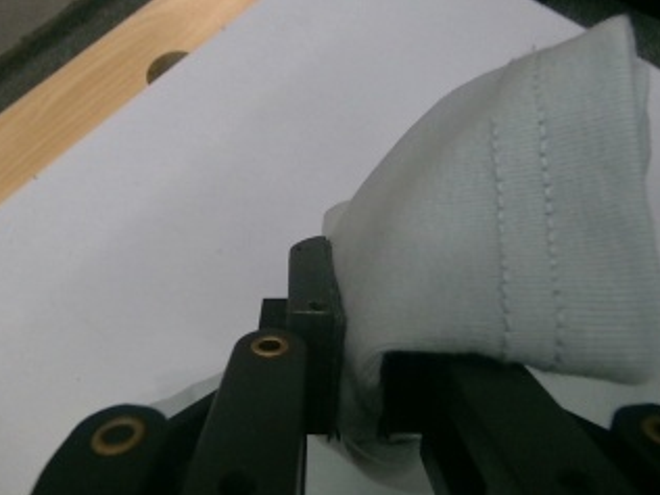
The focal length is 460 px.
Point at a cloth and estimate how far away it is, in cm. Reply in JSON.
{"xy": [489, 232], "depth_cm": 7.2}
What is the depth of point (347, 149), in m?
0.34
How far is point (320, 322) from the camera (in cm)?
8.2
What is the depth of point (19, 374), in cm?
29.7
